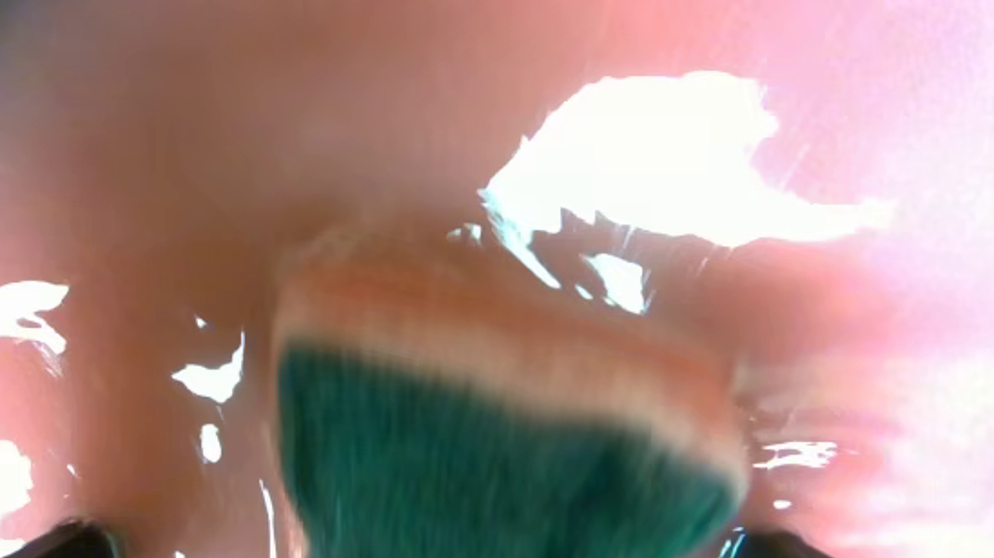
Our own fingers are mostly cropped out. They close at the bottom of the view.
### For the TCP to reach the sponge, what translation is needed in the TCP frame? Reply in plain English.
1.4 cm to the right, 2.0 cm up and 0.6 cm back from the fingertips.

